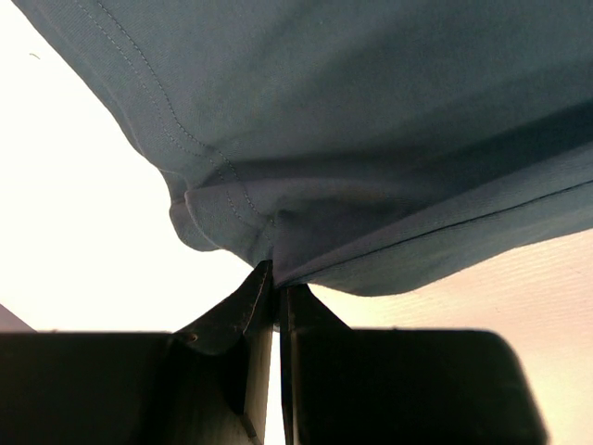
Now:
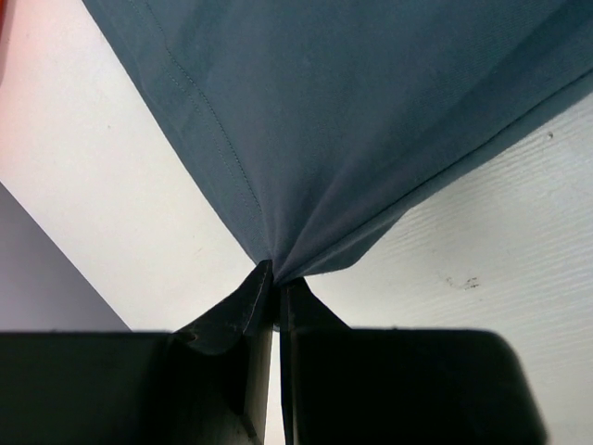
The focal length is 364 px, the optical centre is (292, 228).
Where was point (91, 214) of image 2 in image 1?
[47, 280]
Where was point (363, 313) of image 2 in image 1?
hidden
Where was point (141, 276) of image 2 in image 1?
hidden
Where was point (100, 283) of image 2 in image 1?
hidden
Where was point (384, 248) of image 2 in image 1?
hidden
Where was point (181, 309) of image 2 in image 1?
hidden
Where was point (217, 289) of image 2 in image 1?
hidden
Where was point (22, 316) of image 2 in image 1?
out of view
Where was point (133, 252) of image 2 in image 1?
[104, 320]
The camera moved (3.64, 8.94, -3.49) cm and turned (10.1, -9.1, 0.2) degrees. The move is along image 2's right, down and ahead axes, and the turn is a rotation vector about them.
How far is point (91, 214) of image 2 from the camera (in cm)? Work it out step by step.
Match in image 1: (47, 280)
Lens distortion: small
Corrected for the turn = (47, 280) rotated by (-10.1, 9.1, -0.2) degrees = (116, 341)
Parallax in y = 341 - 214 = 127 px
Pixels from centre = 341 - 228 = 113 px
Depth = (focal length * move down - pixels from centre * move ahead) / parallax = (364 * 8.94 - 113 * (-3.49)) / 127 = (3254.16 - (-394.37)) / 127 = 3648.53 / 127 = 28.7 cm
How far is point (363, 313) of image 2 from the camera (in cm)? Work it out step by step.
Match in image 1: hidden, so can't triangulate
Depth ≈ 23.4 cm
